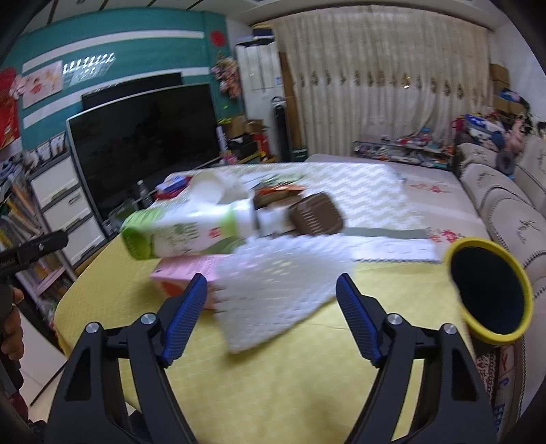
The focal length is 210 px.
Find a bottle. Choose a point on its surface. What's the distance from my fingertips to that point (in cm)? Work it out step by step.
Where the fingertips would meet: pixel (272, 281), depth ≈ 12.9 cm
Bottle: pixel (179, 229), depth ≈ 19.6 cm
Ahead = object depth − fingertip depth = 19.6 − 12.9 = 6.7 cm
Right of the fingertips ≈ -9.2 cm
Down from the fingertips ≈ -3.1 cm
Distance = √(ahead² + right² + down²) = √(6.7² + (-9.2)² + (-3.1)²) = 11.8 cm
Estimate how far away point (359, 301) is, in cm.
8.4
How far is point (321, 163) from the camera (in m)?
0.466
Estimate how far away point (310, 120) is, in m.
2.593
